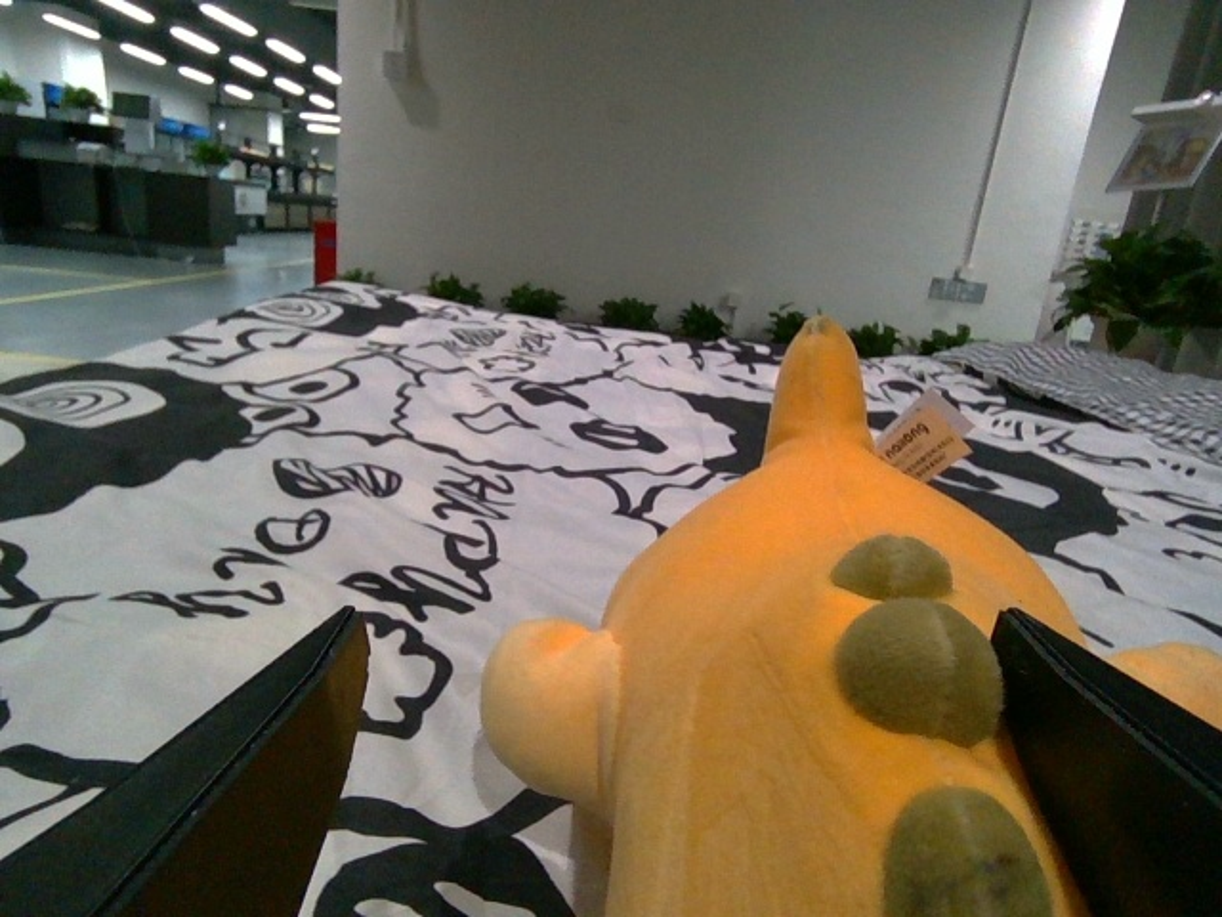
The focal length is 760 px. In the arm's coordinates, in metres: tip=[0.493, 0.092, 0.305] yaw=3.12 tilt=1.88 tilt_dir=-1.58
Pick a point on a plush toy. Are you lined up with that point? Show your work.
Plush toy: pixel (764, 709)
Spot straight below the gripper: (655, 826)
Offset right in the image ≈ 0.015 m
Offset up in the image ≈ 0.006 m
Image right, in the arm's axes = (cos(yaw), sin(yaw)) = (cos(3.12), sin(3.12)) = (-1.000, 0.022)
Image up, in the arm's axes = (-sin(yaw), cos(yaw)) = (-0.022, -1.000)
Move = offset right * image right + offset up * image up = 0.015 * (-1.000, 0.022) + 0.006 * (-0.022, -1.000) = (-0.015, -0.006) m
Target = tip + move = (0.493, 0.092) + (-0.015, -0.006) = (0.478, 0.086) m
Length of the move = sqrt((-0.015)^2 + (-0.006)^2) = 0.016 m
Lined up (within 0.02 m)? 0.016 < 0.02, so yes
